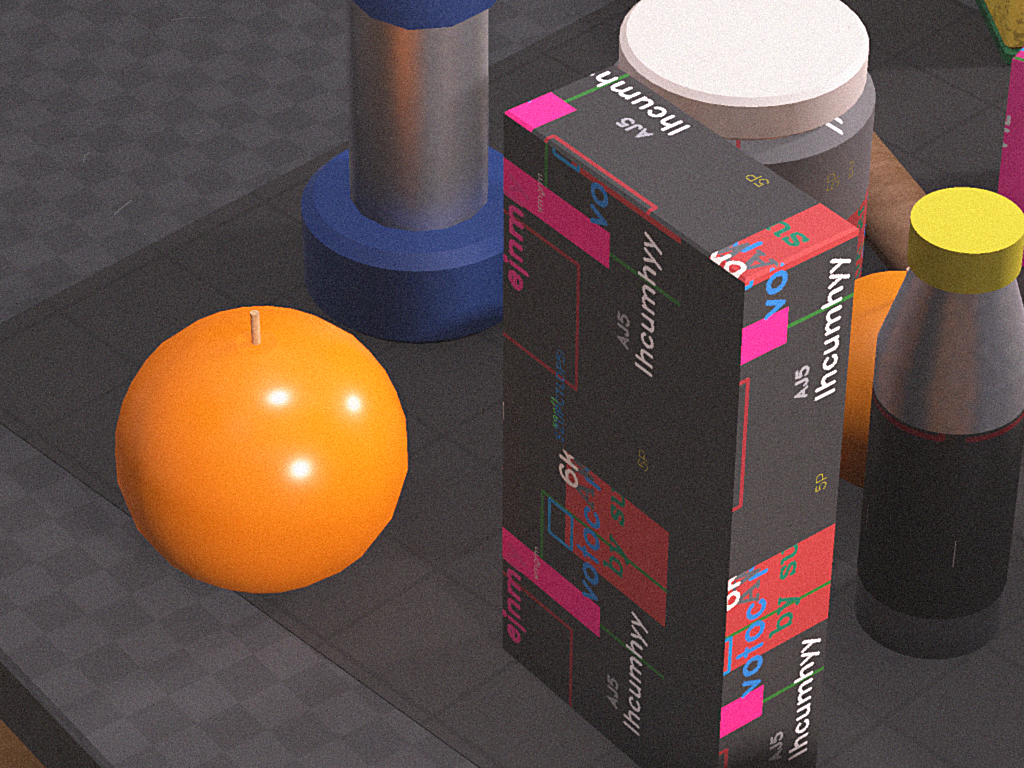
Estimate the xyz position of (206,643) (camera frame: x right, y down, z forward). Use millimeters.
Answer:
(-86, 73, 963)

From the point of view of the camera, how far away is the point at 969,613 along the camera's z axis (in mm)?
950

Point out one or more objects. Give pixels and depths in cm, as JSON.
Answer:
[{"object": "box", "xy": [669, 427], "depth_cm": 84.4}]

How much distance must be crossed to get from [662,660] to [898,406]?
9.4cm

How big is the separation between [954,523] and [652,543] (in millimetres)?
101

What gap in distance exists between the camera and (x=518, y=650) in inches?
37.51

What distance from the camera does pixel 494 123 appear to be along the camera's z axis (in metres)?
1.172

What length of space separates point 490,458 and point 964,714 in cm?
17.2

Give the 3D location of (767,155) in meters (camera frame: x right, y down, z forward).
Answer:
(0.075, -0.067, 0.999)

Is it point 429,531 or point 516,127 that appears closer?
point 516,127

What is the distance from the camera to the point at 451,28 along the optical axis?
1019 millimetres

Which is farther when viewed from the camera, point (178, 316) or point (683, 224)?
point (178, 316)

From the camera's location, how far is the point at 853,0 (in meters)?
1.236

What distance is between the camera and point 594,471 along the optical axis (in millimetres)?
882

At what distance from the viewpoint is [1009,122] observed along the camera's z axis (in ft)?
3.536

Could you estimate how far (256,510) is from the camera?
3.058 feet

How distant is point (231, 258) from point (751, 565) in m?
0.309

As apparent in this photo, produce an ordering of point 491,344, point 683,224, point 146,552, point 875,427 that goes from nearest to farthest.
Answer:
point 683,224
point 875,427
point 146,552
point 491,344
